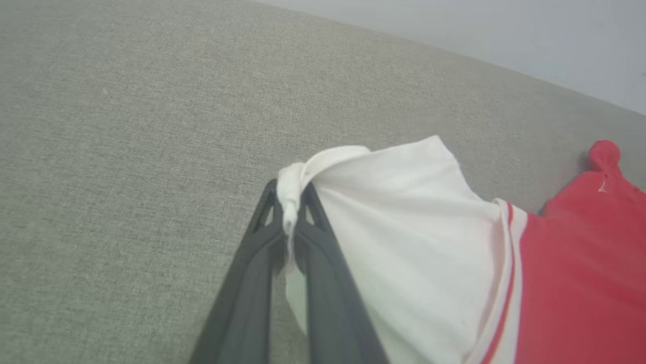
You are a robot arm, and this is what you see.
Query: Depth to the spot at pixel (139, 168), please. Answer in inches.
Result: 7.0 in
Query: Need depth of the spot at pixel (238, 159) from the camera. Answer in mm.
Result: 200 mm
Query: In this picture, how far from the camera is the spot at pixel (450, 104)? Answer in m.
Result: 0.313 m
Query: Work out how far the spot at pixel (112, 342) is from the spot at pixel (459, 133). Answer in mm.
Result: 302 mm
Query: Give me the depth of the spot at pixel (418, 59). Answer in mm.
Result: 369 mm
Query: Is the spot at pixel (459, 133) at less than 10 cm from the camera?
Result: nope
